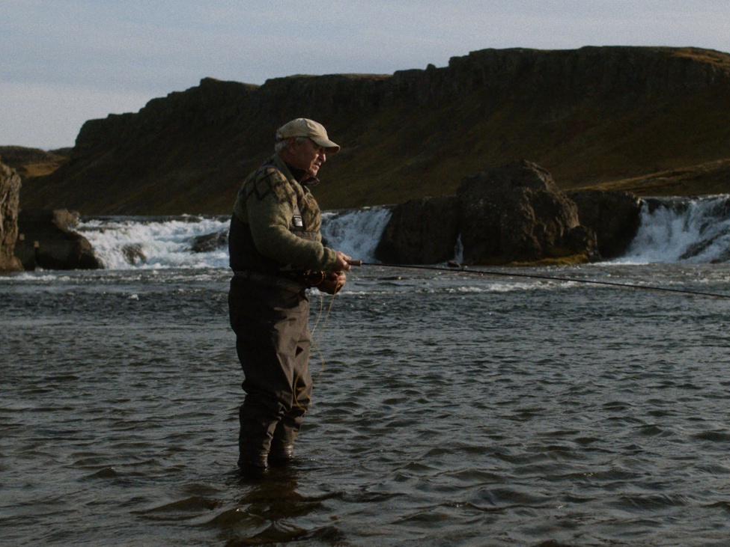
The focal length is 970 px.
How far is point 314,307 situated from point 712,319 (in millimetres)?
7506

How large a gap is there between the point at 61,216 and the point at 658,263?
2587 cm

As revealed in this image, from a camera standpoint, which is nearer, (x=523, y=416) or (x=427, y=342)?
(x=523, y=416)

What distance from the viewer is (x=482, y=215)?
43.5 m

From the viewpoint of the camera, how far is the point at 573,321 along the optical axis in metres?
15.2

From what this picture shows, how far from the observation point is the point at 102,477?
18.4 feet

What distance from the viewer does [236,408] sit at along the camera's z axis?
7712mm

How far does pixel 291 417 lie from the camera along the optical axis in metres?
5.88

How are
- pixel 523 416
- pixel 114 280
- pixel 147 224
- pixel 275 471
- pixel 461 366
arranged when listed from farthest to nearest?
pixel 147 224 → pixel 114 280 → pixel 461 366 → pixel 523 416 → pixel 275 471

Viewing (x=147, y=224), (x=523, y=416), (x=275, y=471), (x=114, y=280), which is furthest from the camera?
(x=147, y=224)

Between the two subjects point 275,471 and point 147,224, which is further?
point 147,224

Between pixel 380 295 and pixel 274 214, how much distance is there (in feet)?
54.3

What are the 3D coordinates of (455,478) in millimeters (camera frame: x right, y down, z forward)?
(511, 1156, 5450)

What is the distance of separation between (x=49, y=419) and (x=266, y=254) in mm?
2906

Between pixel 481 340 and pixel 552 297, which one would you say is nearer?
pixel 481 340

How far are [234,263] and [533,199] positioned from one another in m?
38.1

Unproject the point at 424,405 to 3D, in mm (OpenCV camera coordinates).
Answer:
(473, 1053, 7737)

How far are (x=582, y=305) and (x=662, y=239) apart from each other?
29959 millimetres

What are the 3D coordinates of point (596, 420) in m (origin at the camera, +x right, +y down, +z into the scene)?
(1.68, 1.06, 6.98)

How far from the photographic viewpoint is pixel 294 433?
5931 millimetres

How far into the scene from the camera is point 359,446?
6.33 m

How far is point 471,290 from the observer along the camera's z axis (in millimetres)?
23520

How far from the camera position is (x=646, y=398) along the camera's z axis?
7.84 meters
